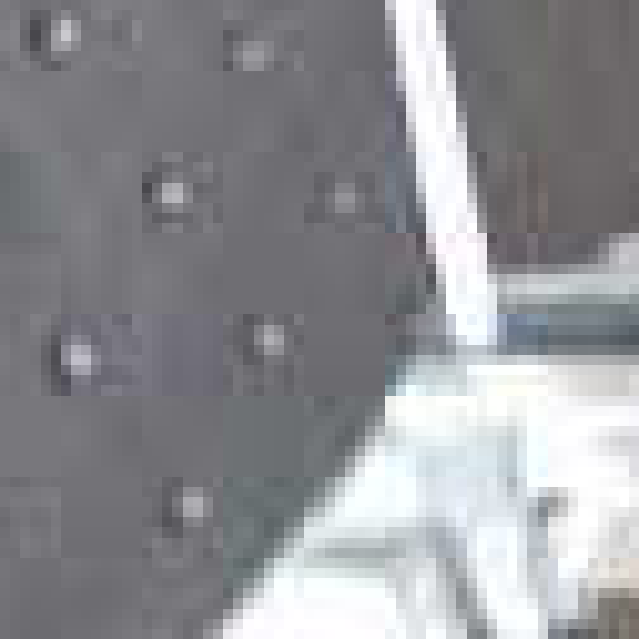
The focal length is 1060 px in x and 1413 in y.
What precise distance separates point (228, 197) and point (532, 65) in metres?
0.09

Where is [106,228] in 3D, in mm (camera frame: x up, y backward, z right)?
(10, -150, -30)

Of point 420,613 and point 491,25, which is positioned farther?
point 491,25

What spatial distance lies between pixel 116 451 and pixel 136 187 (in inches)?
1.15

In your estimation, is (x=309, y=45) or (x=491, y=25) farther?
(x=491, y=25)

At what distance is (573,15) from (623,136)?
1.05 inches

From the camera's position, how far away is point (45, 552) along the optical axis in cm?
14.0

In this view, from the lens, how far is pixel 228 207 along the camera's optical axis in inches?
6.51

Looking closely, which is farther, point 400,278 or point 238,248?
point 400,278

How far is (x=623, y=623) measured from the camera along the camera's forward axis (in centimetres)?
23.7

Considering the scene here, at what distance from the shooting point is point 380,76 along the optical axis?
0.19 metres

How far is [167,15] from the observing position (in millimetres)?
160

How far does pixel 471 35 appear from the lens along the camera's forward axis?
0.689 feet

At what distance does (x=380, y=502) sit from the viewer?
179 millimetres

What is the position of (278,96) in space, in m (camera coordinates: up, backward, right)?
(0.028, -0.174, -0.007)

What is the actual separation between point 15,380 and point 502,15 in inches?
4.87

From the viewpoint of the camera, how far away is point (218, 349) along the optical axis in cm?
16.2

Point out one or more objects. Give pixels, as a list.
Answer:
- cable (410, 55)
